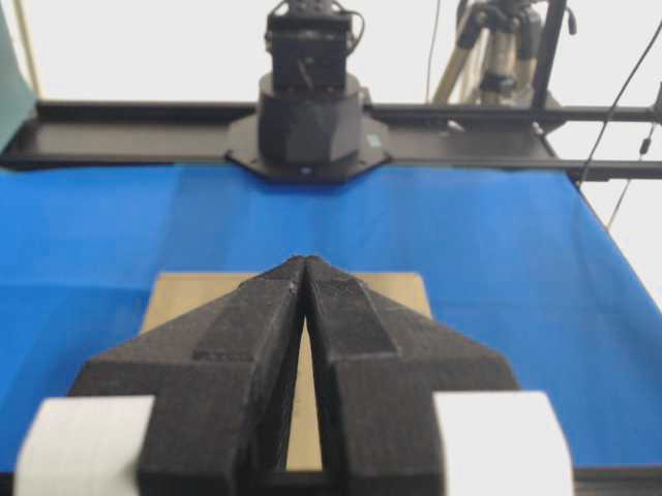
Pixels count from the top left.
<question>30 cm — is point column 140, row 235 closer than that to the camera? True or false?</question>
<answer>False.</answer>
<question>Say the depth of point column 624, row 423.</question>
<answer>47.1 cm.</answer>
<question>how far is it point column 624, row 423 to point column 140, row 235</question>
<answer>49.2 cm.</answer>
